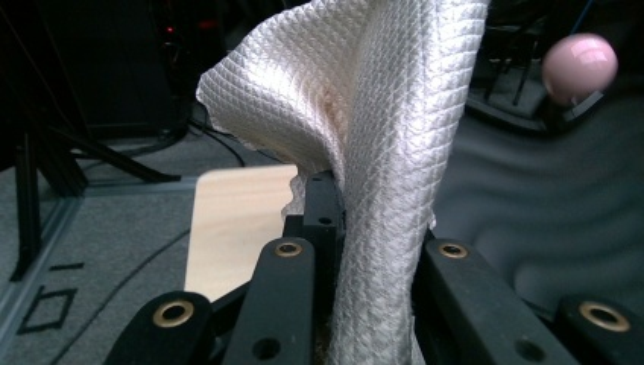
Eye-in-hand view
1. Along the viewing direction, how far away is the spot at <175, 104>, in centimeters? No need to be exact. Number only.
146
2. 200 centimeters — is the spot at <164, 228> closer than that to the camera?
yes
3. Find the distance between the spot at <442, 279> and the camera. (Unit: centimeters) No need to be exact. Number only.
6
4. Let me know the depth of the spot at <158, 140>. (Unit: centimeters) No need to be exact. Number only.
150
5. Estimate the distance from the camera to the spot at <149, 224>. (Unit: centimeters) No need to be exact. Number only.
117
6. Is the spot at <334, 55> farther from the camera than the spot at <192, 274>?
no
